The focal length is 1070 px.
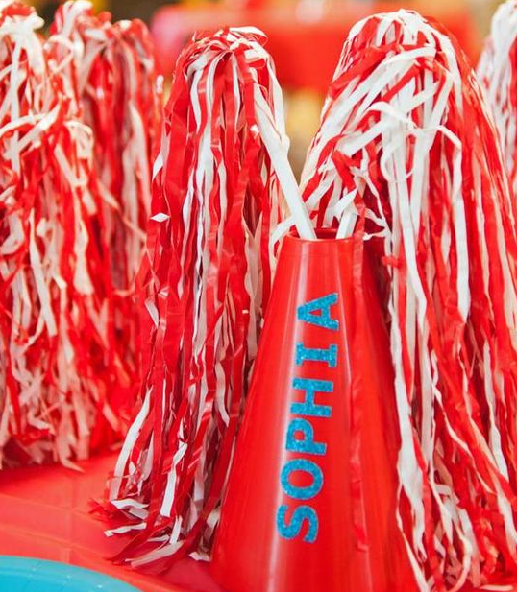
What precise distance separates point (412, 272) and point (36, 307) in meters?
0.39

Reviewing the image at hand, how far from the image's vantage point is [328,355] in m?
0.68

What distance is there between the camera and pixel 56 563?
69cm

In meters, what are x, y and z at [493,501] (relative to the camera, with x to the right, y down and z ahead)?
(0.16, 0.14, 0.71)

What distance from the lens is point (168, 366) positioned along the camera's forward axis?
0.78 meters

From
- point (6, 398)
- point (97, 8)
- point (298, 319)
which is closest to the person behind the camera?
point (298, 319)

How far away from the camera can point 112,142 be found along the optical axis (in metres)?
1.04

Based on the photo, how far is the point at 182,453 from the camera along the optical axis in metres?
0.77

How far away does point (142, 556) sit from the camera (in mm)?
746

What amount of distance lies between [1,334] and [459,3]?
2630mm

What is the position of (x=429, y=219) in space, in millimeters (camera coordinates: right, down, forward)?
(114, -51, 713)

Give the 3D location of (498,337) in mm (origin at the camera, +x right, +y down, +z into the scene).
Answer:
(165, 28, 734)

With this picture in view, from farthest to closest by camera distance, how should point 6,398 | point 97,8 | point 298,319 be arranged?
point 97,8 → point 6,398 → point 298,319

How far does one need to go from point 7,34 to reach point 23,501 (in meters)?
0.40

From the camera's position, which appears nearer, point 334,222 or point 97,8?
point 334,222

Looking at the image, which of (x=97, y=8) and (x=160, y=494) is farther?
(x=97, y=8)

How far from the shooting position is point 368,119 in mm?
700

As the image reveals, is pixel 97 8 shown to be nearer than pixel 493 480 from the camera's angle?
No

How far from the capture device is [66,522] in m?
0.81

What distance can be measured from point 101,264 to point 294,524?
0.43m

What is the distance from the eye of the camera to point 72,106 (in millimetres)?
973

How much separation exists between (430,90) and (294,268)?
14 centimetres

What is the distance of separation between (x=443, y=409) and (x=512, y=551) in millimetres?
109
